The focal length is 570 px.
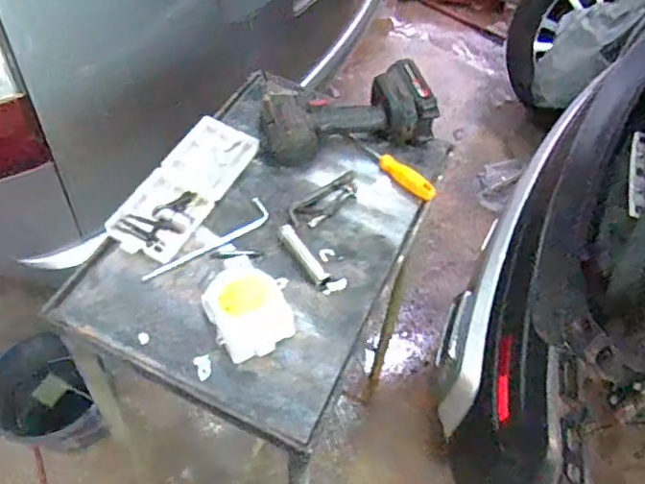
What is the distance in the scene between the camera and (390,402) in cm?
155.6

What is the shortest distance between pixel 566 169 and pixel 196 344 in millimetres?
979

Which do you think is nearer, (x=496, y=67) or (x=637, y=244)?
(x=637, y=244)

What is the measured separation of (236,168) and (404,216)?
22.8 cm

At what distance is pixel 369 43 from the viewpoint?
264.1 centimetres

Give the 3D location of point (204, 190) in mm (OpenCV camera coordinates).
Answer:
(-151, -66, 732)

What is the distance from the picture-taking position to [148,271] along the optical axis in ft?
2.161

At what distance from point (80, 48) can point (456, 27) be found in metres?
1.672

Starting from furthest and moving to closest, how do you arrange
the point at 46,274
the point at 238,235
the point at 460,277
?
the point at 460,277
the point at 46,274
the point at 238,235

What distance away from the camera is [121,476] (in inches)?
52.13

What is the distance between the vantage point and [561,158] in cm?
130.5

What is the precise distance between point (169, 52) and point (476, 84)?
1297mm

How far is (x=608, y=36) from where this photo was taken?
167.4 cm

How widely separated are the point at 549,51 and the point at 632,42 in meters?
0.286

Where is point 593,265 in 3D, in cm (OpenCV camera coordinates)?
(51.2, 4.4, 107.9)

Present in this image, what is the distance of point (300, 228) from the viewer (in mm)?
709

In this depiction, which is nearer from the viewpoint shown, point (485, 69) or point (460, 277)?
point (460, 277)

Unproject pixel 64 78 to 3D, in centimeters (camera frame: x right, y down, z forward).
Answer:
(-60.3, -38.3, 133.5)

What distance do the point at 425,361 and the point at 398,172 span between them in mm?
888

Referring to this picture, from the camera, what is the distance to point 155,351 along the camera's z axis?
0.606 metres

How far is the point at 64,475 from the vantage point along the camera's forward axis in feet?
4.303

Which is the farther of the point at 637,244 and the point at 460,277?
the point at 460,277

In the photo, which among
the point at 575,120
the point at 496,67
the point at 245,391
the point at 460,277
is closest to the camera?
the point at 245,391
